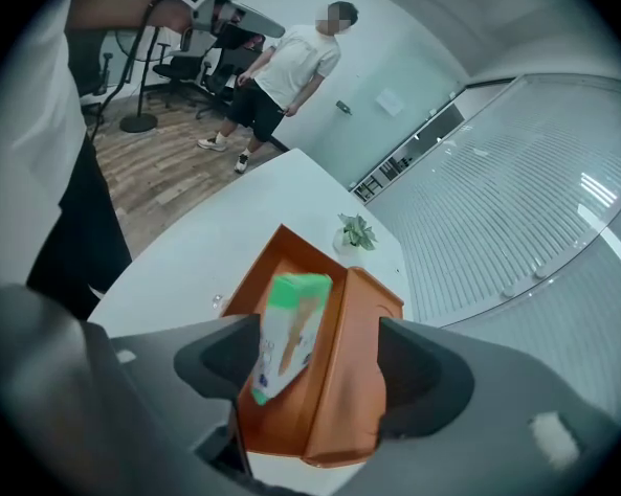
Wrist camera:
Checking the surface at column 217, row 181 against the surface at column 345, row 198, the farther from the camera turns out to be the surface at column 217, row 181.
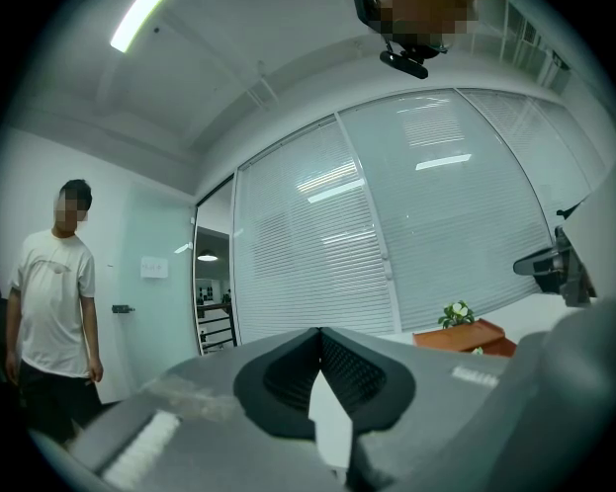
Checking the surface at column 245, row 284 against the surface at column 422, row 304, the farther from the camera turns out to be the surface at column 245, row 284.
